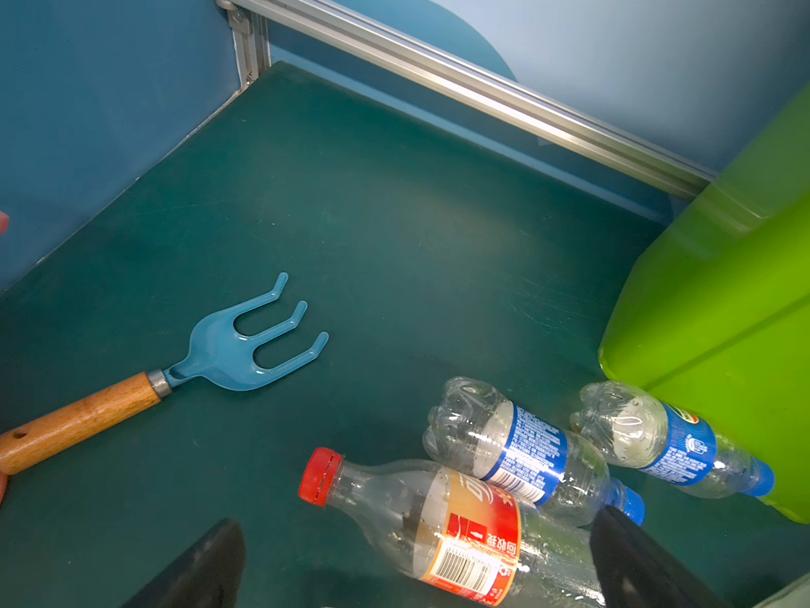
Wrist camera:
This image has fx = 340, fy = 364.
If the image is covered over from the top downward, is the red cap at (324,461) hidden before the blue hand fork at (219,358)?
Answer:
no
If a plan requires the red cap at (324,461) to be left of the gripper in the camera view, is that requirement met?
Answer:
yes
To protect a centred gripper from the blue hand fork at (219,358), on which side should a bumper pad go, right or left?
Answer:
left
After mirroring the image top-to-bottom, on which side of the gripper, right or left, would the red cap at (324,461) sit?
Answer:
left
